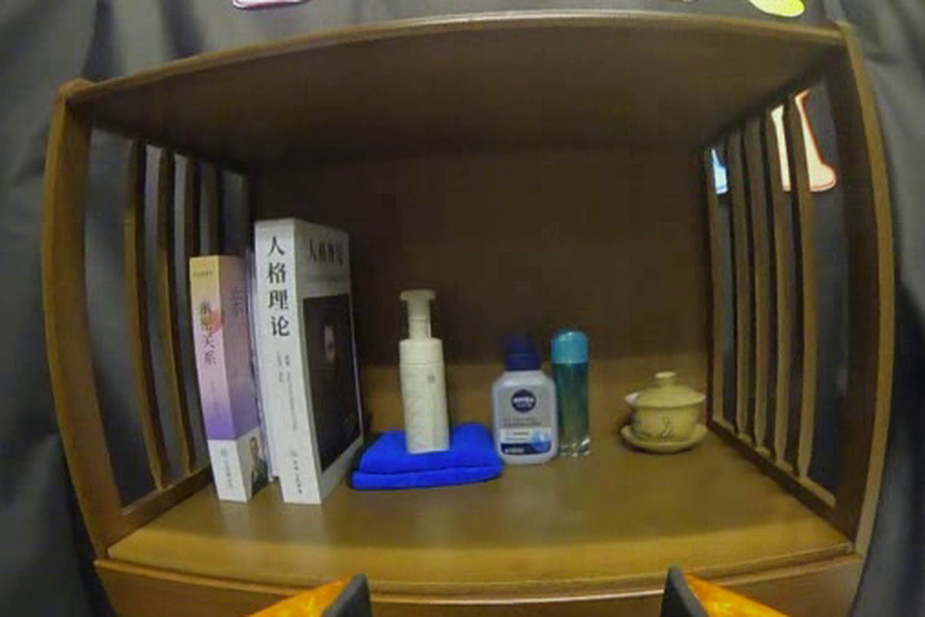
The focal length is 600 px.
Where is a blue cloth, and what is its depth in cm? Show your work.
Position in the image: (394, 468)
Opposite edges: (360, 463), (494, 450)
Size in pixels = √((494 - 360)² + (463 - 450)²) = 135 px
True size ≈ 12.3 cm
Depth = focal length · true size / size in pixels = 600 · 12.3 / 135 = 54.7 cm
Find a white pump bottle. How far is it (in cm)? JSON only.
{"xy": [418, 349], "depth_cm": 58.8}
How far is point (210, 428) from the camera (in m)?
0.467
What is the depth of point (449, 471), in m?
0.519
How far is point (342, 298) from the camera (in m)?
0.602
